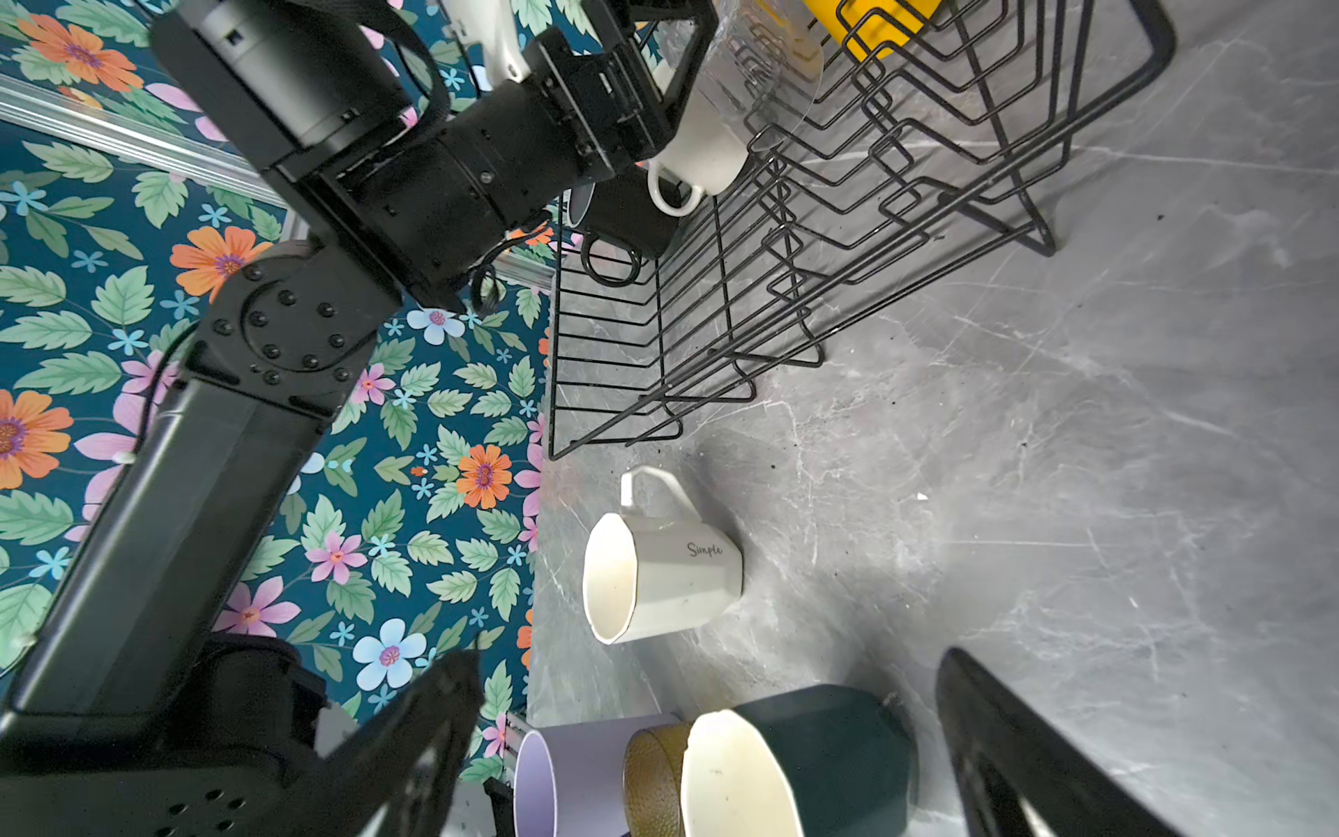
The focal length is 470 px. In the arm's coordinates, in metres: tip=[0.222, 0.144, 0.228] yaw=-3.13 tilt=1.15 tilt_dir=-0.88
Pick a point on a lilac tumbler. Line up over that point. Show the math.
Lilac tumbler: pixel (569, 759)
Where the gripper would land: (1077, 612)
Gap right in the picture ≈ -0.291 m
Gap up in the picture ≈ -0.103 m
Picture right, in the arm's axes = (cos(yaw), sin(yaw)) = (cos(-3.13), sin(-3.13)) = (-1.000, -0.012)
Picture up, in the arm's axes = (-sin(yaw), cos(yaw)) = (0.012, -1.000)
Move = gap right * picture right + gap up * picture up = -0.291 * (-1.000, -0.012) + (-0.103) * (0.012, -1.000) = (0.290, 0.106) m
Target = tip + move = (0.222, 0.144) + (0.290, 0.106) = (0.512, 0.250) m
Length of the move = sqrt(0.290^2 + 0.106^2) = 0.309 m
Lined up before the move (within 0.02 m)? 0.309 >= 0.02, so no
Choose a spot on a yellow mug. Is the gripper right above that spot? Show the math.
Yellow mug: pixel (876, 30)
Where the gripper would land: (1077, 612)
Gap right in the picture ≈ -0.017 m
Gap up in the picture ≈ 0.322 m
Picture right, in the arm's axes = (cos(yaw), sin(yaw)) = (cos(-3.13), sin(-3.13)) = (-1.000, -0.012)
Picture up, in the arm's axes = (-sin(yaw), cos(yaw)) = (0.012, -1.000)
Move = gap right * picture right + gap up * picture up = -0.017 * (-1.000, -0.012) + 0.322 * (0.012, -1.000) = (0.021, -0.322) m
Target = tip + move = (0.222, 0.144) + (0.021, -0.322) = (0.243, -0.178) m
Length of the move = sqrt(0.021^2 + (-0.322)^2) = 0.323 m
Lined up (within 0.02 m)? 0.323 >= 0.02, so no
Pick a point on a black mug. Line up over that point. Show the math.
Black mug: pixel (611, 207)
Where the gripper would land: (1077, 612)
Gap right in the picture ≈ -0.273 m
Gap up in the picture ≈ 0.340 m
Picture right, in the arm's axes = (cos(yaw), sin(yaw)) = (cos(-3.13), sin(-3.13)) = (-1.000, -0.012)
Picture up, in the arm's axes = (-sin(yaw), cos(yaw)) = (0.012, -1.000)
Move = gap right * picture right + gap up * picture up = -0.273 * (-1.000, -0.012) + 0.340 * (0.012, -1.000) = (0.277, -0.337) m
Target = tip + move = (0.222, 0.144) + (0.277, -0.337) = (0.499, -0.193) m
Length of the move = sqrt(0.277^2 + (-0.337)^2) = 0.436 m
Lined up before the move (within 0.02 m)? 0.436 >= 0.02, so no
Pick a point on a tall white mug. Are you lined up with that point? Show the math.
Tall white mug: pixel (662, 577)
Where the gripper would land: (1077, 612)
Gap right in the picture ≈ -0.206 m
Gap up in the picture ≈ 0.014 m
Picture right, in the arm's axes = (cos(yaw), sin(yaw)) = (cos(-3.13), sin(-3.13)) = (-1.000, -0.012)
Picture up, in the arm's axes = (-sin(yaw), cos(yaw)) = (0.012, -1.000)
Move = gap right * picture right + gap up * picture up = -0.206 * (-1.000, -0.012) + 0.014 * (0.012, -1.000) = (0.206, -0.012) m
Target = tip + move = (0.222, 0.144) + (0.206, -0.012) = (0.428, 0.132) m
Length of the move = sqrt(0.206^2 + (-0.012)^2) = 0.206 m
Lined up (within 0.02 m)? 0.206 >= 0.02, so no
